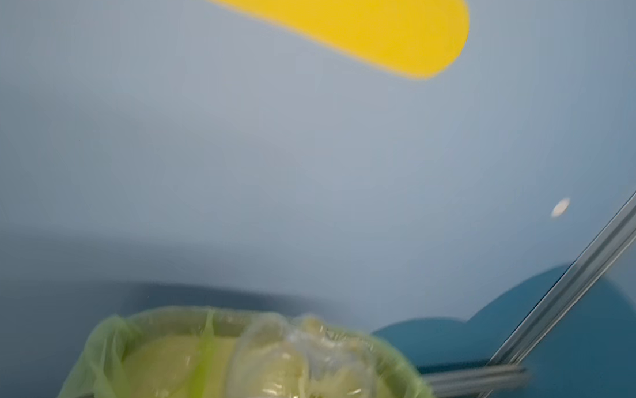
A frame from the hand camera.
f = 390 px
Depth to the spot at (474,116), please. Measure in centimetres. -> 38.1 centimetres
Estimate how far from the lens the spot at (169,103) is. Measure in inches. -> 10.8 inches
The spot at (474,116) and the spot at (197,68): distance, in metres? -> 0.254 metres
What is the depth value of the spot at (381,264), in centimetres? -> 45.6 centimetres
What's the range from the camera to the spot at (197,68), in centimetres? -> 27.0 centimetres
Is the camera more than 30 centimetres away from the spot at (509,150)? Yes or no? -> yes
